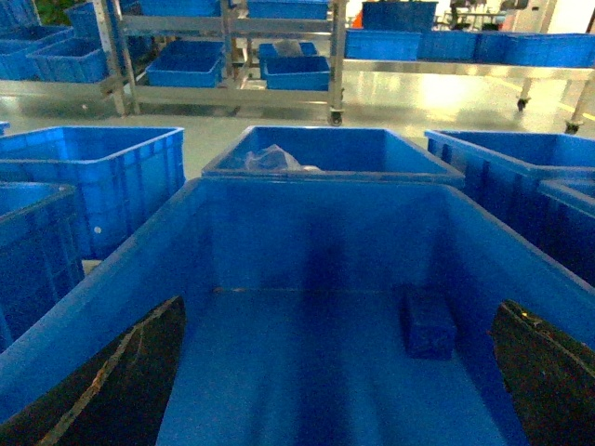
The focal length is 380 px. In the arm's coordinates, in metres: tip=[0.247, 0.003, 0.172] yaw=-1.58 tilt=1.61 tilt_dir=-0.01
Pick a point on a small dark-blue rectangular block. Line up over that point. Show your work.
Small dark-blue rectangular block: at (428, 325)
Spot straight below the gripper: below the image
Error right in the image ≈ 0.117 m
Error up in the image ≈ 0.214 m
Image right, in the arm's axes = (cos(yaw), sin(yaw)) = (cos(-1.58), sin(-1.58)) = (-0.009, -1.000)
Image up, in the arm's axes = (-sin(yaw), cos(yaw)) = (1.000, -0.009)
Move = error right × image right + error up × image up = 0.117 × (-0.009, -1.000) + 0.214 × (1.000, -0.009) = (0.213, -0.119) m
Goal = tip + move = (0.247, 0.003) + (0.213, -0.119) = (0.460, -0.116) m
Distance to move = √(0.213² + (-0.119)²) = 0.244 m
Lined up before the move (within 0.02 m)? 0.244 ≥ 0.02, so no
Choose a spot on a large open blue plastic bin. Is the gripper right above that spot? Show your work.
Large open blue plastic bin: at (316, 233)
Spot straight below the gripper: below the image
Error right in the image ≈ 0.007 m
Error up in the image ≈ 0.352 m
Image right, in the arm's axes = (cos(yaw), sin(yaw)) = (cos(-1.58), sin(-1.58)) = (-0.009, -1.000)
Image up, in the arm's axes = (-sin(yaw), cos(yaw)) = (1.000, -0.009)
Move = error right × image right + error up × image up = 0.007 × (-0.009, -1.000) + 0.352 × (1.000, -0.009) = (0.352, -0.010) m
Goal = tip + move = (0.247, 0.003) + (0.352, -0.010) = (0.599, -0.007) m
Distance to move = √(0.352² + (-0.010)²) = 0.352 m
Lined up (within 0.02 m)? 0.352 ≥ 0.02, so no
